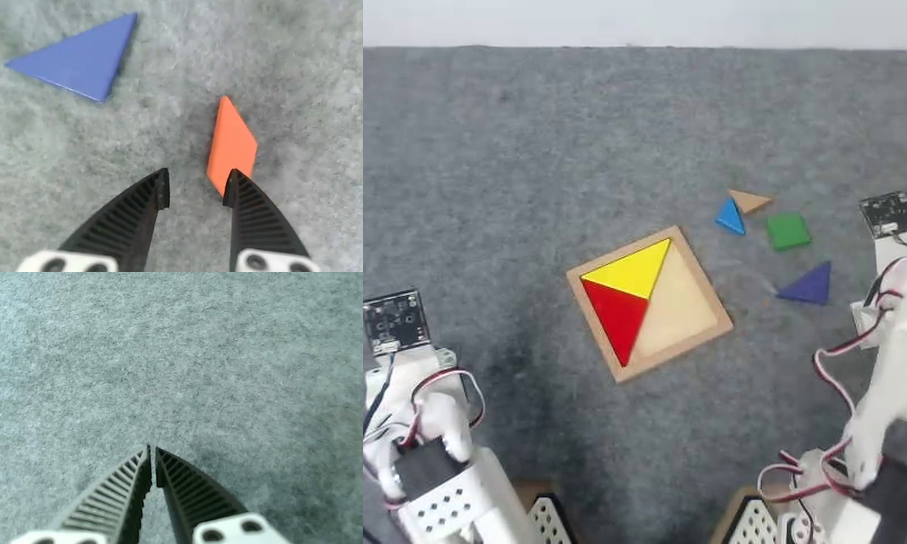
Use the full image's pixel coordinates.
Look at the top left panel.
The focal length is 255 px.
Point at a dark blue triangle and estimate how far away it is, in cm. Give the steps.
Position in the image: (79, 56)
Edges: (70, 37), (95, 100)
Size in the image = √((95 − 70)² + (100 − 37)²) = 68 px
Actual size ≈ 3.3 cm
Depth = focal length × actual size ÷ size in the image = 255 × 3.3 ÷ 68 = 12.4 cm
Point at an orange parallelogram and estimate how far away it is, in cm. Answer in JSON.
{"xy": [231, 144], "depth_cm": 14.7}
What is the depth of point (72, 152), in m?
0.14
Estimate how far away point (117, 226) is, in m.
0.09
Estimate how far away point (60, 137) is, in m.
0.14
